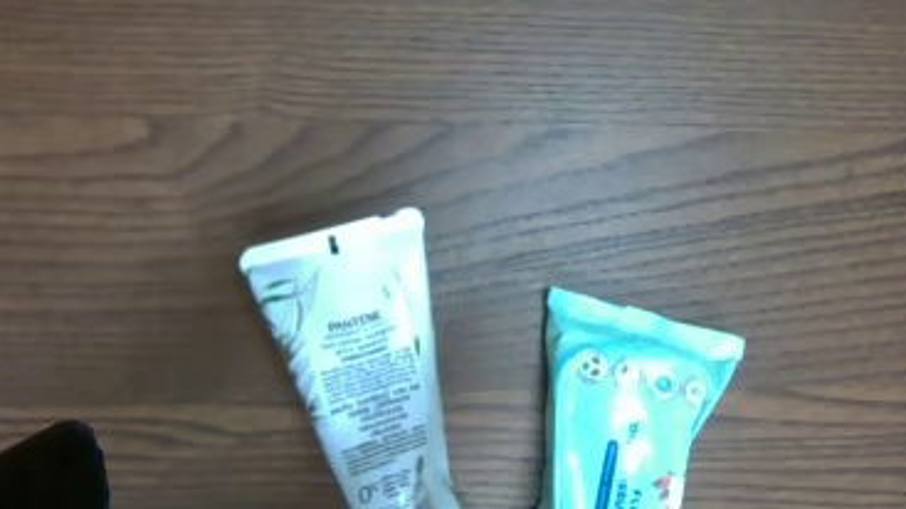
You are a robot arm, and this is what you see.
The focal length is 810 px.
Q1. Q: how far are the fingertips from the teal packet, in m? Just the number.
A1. 0.260

